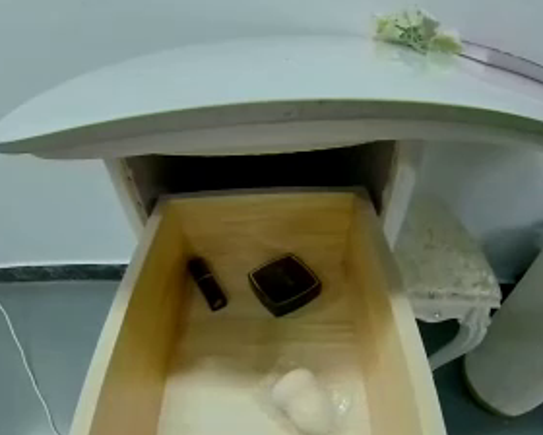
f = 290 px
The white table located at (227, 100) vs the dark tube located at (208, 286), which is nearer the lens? white table
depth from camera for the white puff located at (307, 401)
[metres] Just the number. 0.206
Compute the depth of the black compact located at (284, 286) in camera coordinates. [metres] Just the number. 0.321
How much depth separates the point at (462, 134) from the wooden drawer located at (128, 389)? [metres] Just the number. 0.026
